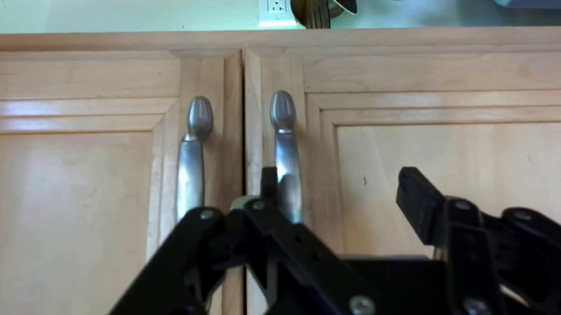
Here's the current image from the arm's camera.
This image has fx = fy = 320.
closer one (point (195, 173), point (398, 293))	point (398, 293)
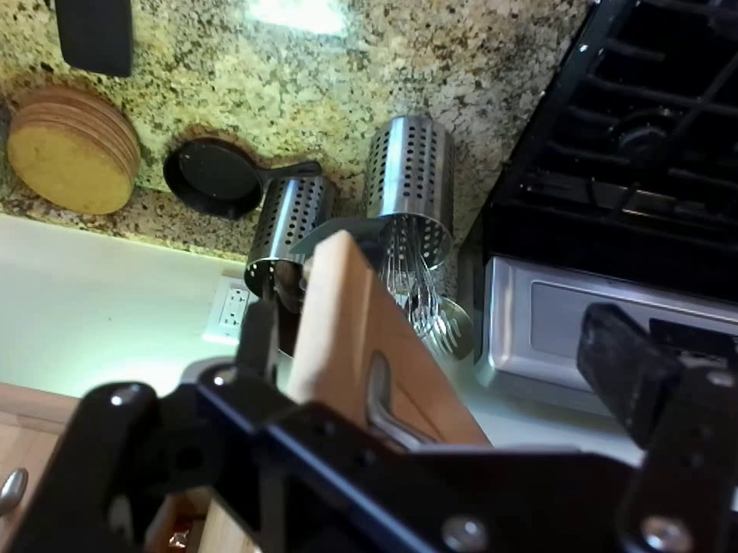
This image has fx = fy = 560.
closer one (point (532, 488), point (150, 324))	point (532, 488)
